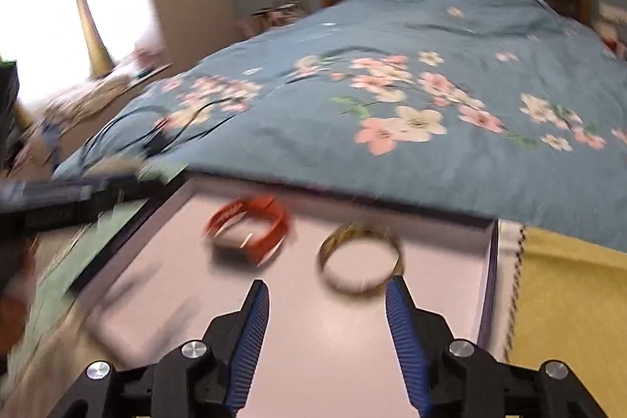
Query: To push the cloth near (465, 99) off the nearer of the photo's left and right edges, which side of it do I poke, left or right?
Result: left
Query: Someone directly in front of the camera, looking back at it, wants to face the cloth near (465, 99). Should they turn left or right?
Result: left
